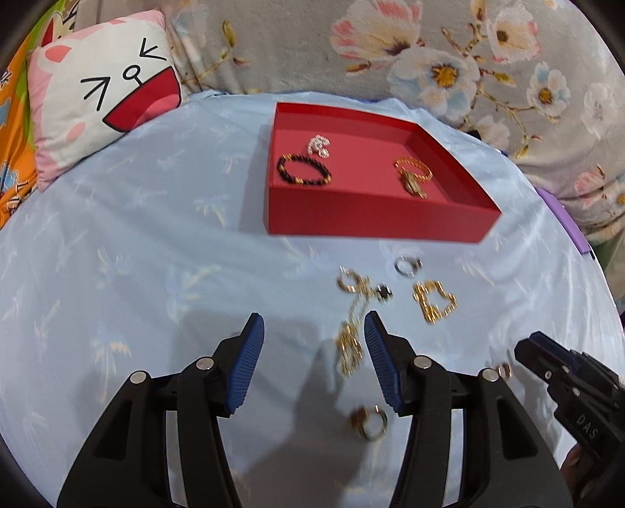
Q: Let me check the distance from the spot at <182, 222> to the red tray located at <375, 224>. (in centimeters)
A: 16.9
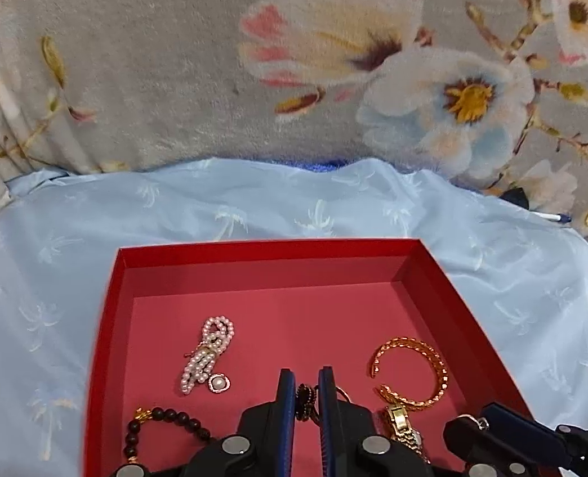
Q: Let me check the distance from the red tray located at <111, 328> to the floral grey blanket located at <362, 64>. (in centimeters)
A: 33.5
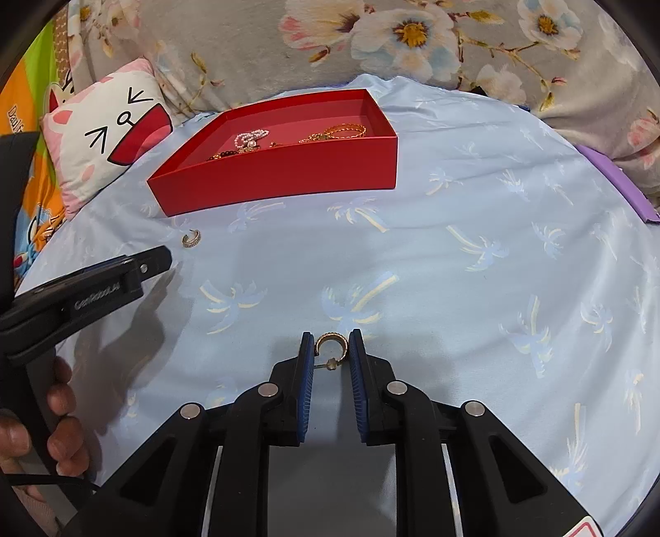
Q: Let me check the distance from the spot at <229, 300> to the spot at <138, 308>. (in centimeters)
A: 8.6
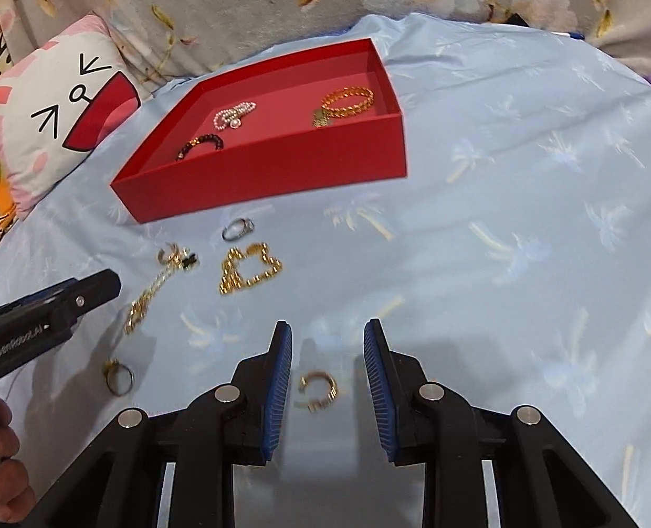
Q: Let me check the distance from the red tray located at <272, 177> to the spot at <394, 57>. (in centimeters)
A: 28.0
